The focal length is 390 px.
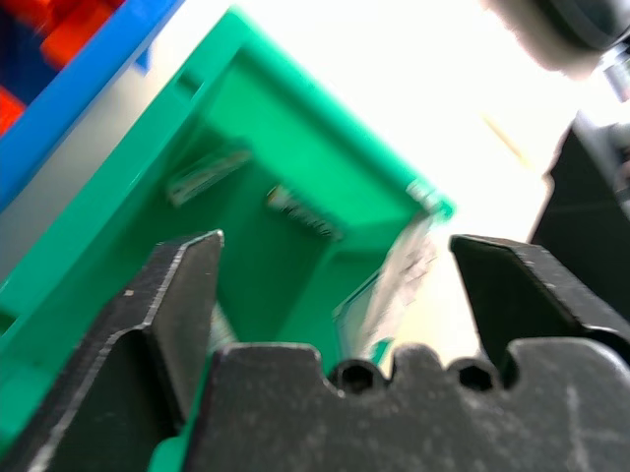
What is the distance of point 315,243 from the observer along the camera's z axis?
0.23 metres

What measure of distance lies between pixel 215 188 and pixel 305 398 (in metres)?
0.17

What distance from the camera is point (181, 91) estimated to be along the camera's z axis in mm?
126

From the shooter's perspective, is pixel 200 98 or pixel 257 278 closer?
pixel 200 98

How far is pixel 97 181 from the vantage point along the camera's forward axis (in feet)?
0.38

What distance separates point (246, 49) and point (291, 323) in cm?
14.6

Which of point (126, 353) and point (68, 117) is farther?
point (68, 117)

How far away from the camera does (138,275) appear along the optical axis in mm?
70

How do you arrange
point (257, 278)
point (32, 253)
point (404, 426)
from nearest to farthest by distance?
point (404, 426) < point (32, 253) < point (257, 278)

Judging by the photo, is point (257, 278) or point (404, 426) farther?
point (257, 278)

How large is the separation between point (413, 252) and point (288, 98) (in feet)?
0.25

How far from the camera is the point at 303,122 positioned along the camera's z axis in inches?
5.78

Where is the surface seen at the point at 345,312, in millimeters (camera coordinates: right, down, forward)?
(16, 35, 180)

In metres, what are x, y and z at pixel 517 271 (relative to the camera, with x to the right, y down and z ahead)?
(0.039, 0.007, 0.074)

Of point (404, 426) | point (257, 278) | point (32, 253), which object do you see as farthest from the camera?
point (257, 278)

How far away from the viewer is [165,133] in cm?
12.3

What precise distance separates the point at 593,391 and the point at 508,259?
32 mm

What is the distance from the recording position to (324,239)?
9.26 inches

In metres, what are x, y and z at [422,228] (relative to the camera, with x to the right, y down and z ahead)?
(0.046, -0.003, 0.160)

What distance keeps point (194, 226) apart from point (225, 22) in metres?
0.11

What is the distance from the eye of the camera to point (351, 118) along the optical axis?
0.14 meters

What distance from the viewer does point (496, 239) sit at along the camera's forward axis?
3.45 inches
